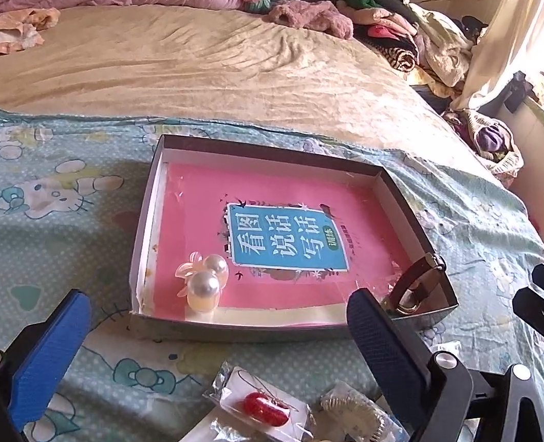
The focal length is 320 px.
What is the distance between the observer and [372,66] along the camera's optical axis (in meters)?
1.07

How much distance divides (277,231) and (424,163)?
1.302ft

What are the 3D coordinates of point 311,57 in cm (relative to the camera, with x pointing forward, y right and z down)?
(88.9, 13.8, -50.0)

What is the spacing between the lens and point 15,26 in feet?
1.74

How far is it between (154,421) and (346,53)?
127.1 centimetres

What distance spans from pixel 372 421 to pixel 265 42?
100.4 cm

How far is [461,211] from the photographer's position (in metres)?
0.48

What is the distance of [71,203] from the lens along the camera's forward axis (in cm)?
26.0

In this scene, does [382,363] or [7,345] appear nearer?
[382,363]

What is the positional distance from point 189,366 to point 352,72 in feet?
3.15

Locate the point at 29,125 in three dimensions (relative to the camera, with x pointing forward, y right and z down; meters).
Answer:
(0.329, -0.331, -0.133)

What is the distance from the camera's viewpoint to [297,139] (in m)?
0.47

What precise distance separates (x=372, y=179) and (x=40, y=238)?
0.41m

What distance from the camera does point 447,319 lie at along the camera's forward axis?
310 mm

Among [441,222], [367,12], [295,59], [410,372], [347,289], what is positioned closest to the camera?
[410,372]

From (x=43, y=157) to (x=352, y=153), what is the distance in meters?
0.44

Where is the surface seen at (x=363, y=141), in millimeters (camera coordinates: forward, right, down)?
(554, 172, -142)

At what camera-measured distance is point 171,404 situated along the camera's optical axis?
0.577 feet

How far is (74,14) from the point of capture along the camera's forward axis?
2.650 feet

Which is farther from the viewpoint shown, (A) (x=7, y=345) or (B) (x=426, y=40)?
(B) (x=426, y=40)

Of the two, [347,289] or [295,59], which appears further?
[295,59]

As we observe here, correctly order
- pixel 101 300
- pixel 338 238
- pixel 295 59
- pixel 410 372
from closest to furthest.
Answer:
pixel 410 372 < pixel 101 300 < pixel 338 238 < pixel 295 59

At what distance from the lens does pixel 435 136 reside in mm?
729
